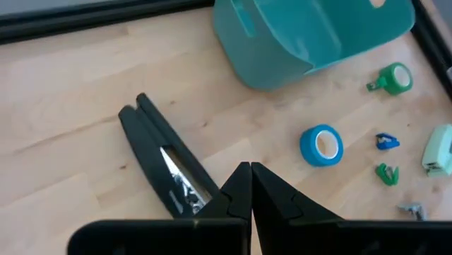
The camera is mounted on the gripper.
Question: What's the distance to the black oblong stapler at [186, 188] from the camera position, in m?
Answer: Roughly 0.247 m from the viewpoint.

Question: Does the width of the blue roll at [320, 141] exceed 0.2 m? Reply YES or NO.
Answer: NO

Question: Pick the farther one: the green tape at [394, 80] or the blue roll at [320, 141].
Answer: Looks like the green tape.

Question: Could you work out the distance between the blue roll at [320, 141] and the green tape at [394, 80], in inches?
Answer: Somewhere around 9.0 in.

